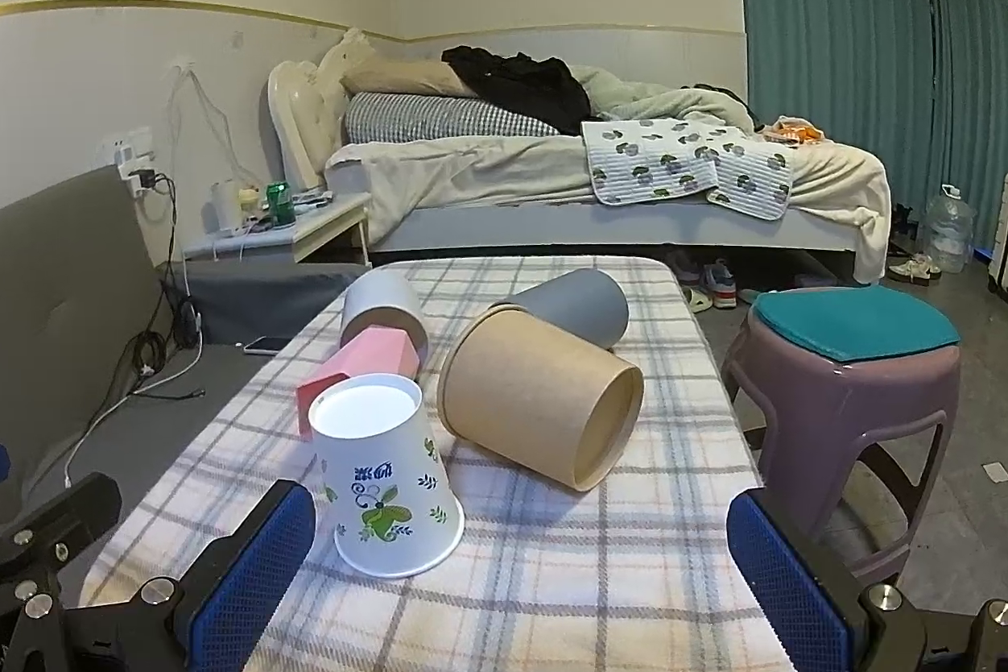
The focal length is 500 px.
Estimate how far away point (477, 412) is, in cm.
26.5
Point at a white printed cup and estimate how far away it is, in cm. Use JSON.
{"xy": [395, 512], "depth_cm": 20.9}
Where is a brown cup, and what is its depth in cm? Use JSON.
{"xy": [525, 388], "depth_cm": 25.0}
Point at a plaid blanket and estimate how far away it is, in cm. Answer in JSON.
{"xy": [588, 661], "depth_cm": 17.5}
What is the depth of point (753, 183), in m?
1.376
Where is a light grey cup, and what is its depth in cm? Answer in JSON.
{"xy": [584, 301], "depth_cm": 36.6}
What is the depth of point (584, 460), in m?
0.268
